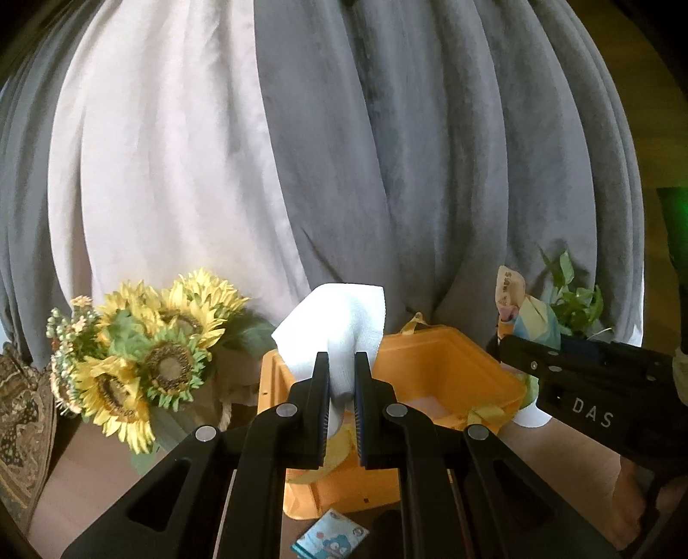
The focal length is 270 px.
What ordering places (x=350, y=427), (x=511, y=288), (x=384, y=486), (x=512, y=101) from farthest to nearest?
(x=512, y=101) → (x=384, y=486) → (x=350, y=427) → (x=511, y=288)

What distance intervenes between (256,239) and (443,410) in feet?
1.299

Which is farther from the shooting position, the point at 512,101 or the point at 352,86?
the point at 512,101

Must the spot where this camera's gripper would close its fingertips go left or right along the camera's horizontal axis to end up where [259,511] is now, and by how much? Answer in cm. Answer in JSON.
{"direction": "left", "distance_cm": 1.6}

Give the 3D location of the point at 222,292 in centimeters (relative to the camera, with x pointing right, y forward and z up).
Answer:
(-13.8, 28.6, -0.1)

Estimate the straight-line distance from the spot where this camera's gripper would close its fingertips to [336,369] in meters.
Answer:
0.011

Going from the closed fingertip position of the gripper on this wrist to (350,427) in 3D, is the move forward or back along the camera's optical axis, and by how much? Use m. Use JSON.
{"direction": "forward", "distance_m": 0.071}

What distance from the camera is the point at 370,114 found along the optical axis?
0.303 m

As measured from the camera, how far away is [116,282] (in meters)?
0.299

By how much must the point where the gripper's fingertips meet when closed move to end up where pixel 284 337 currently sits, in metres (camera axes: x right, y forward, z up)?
(-0.029, 0.000, 0.012)

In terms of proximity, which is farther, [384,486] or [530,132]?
[530,132]

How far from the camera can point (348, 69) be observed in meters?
0.246

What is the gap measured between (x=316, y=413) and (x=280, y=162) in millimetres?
386

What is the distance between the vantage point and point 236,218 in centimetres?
31.5

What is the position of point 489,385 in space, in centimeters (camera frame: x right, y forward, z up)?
(18.9, 28.5, -12.1)

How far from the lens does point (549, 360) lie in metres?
0.105

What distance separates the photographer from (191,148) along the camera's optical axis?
0.281 m

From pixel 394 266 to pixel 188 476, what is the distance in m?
0.355

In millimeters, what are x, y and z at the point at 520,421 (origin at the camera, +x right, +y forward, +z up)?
(303, 331, -219)

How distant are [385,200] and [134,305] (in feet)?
1.057

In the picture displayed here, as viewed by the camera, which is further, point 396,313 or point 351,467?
point 396,313

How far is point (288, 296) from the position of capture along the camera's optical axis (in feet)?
1.261

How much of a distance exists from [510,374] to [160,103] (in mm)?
616

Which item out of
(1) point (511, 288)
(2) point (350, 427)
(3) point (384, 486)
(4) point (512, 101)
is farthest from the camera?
(4) point (512, 101)

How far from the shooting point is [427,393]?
16.64 inches

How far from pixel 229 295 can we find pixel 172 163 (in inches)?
8.80

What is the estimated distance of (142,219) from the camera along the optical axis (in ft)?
0.971
